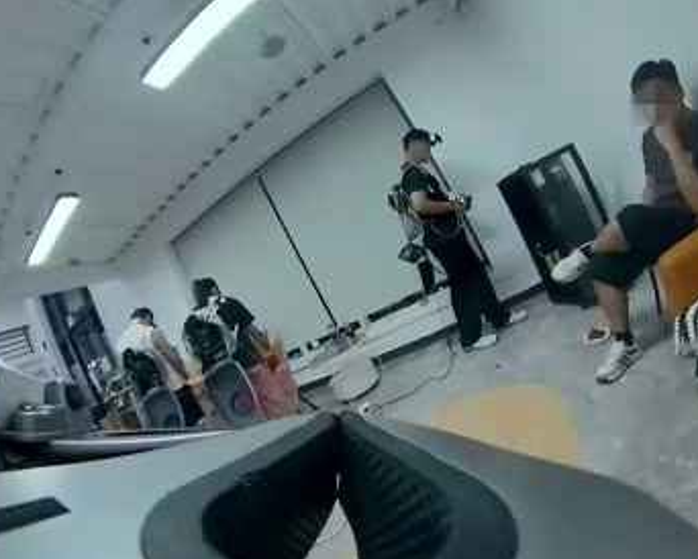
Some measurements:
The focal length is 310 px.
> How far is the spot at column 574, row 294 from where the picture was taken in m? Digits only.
2.03
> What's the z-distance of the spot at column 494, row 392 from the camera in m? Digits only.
0.91
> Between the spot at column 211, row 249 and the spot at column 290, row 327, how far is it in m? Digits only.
1.42
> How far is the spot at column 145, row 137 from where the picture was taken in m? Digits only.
2.36
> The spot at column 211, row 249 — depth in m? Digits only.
3.73
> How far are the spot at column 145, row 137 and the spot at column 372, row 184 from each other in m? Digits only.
2.26
